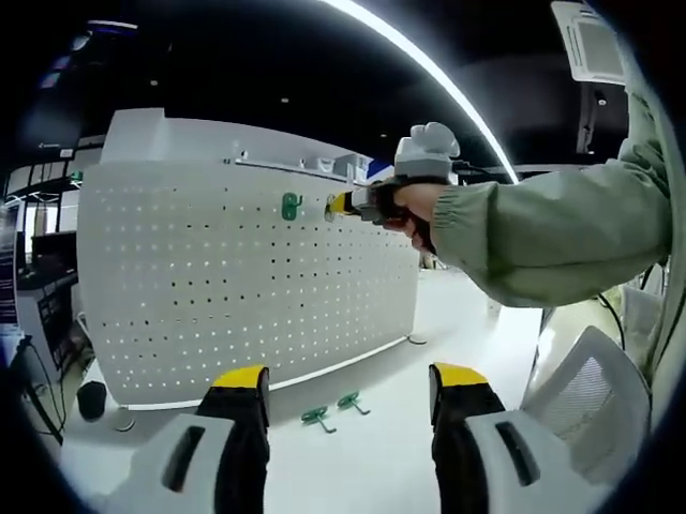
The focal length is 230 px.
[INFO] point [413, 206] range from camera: 23 cm.
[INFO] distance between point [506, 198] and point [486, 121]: 309 cm.
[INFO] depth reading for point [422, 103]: 230 cm.
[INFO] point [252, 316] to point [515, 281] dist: 34 cm.
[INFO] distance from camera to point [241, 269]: 30 cm.
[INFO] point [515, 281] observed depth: 15 cm.
